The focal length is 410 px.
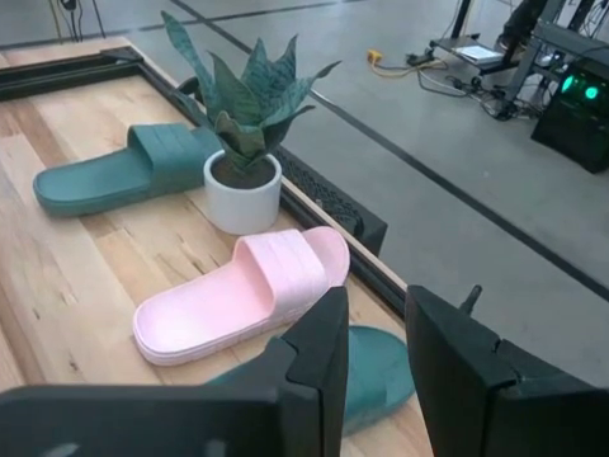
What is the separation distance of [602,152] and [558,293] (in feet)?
3.611

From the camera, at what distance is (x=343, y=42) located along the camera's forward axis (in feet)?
10.503

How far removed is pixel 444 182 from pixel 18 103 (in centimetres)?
178.8

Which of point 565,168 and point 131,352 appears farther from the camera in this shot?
point 565,168

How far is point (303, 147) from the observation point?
216.5cm

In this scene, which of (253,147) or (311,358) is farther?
(253,147)

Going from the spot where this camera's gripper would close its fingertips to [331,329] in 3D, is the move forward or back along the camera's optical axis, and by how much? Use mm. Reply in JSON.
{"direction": "back", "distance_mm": 29}

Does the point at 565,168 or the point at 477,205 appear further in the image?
the point at 565,168

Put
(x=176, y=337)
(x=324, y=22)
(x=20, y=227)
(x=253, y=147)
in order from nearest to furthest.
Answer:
(x=176, y=337) < (x=253, y=147) < (x=20, y=227) < (x=324, y=22)

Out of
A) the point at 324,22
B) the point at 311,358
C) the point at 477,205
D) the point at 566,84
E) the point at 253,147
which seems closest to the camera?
the point at 311,358

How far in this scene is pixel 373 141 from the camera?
225.9 cm

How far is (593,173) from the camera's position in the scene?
2.235 m

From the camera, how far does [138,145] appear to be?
579mm

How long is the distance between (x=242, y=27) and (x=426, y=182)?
6.843ft

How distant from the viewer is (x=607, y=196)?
82.38 inches

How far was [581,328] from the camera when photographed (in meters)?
1.477

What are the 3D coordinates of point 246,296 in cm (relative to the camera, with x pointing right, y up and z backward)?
(-6.1, -7.2, -44.4)

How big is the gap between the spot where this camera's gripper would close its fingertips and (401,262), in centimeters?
159.2

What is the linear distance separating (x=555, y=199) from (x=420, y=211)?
777mm

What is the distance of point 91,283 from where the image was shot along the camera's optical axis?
0.473m

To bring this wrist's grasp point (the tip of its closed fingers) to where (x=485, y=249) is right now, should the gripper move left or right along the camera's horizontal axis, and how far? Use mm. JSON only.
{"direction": "right", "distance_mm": 769}

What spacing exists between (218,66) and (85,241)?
10.75 inches

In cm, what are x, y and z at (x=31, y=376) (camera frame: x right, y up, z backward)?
(-25.0, -13.6, -39.5)

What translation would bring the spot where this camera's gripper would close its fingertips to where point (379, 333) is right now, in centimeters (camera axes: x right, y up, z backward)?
(6.0, -9.1, -31.8)

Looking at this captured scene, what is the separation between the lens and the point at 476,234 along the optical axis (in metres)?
1.799

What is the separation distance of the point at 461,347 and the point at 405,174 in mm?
2076

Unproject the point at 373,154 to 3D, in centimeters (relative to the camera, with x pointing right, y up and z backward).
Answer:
(37.1, 39.5, -217.0)
